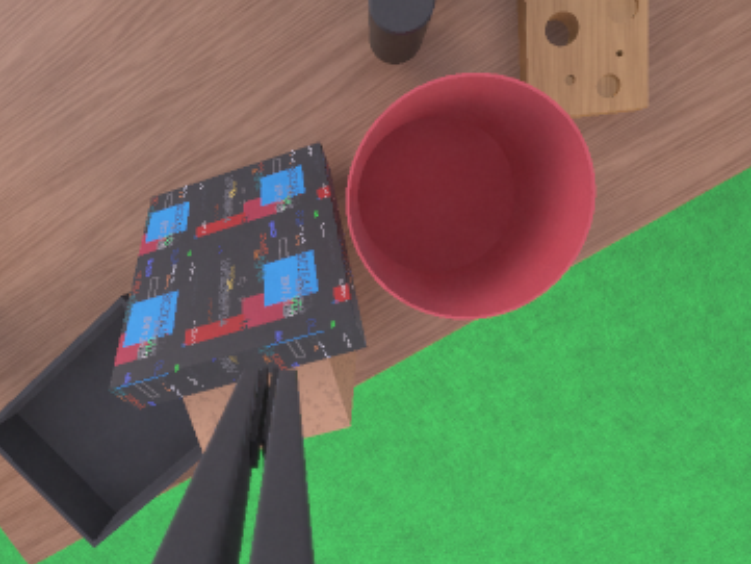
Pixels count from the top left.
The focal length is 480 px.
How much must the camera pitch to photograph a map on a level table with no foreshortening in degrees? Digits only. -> 11
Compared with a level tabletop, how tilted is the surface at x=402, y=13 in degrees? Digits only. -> 0
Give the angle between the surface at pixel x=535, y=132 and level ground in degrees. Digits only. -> 90
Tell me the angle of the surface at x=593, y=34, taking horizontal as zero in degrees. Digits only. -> 0
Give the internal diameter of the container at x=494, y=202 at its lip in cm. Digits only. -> 11
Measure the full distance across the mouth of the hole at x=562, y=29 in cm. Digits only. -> 2
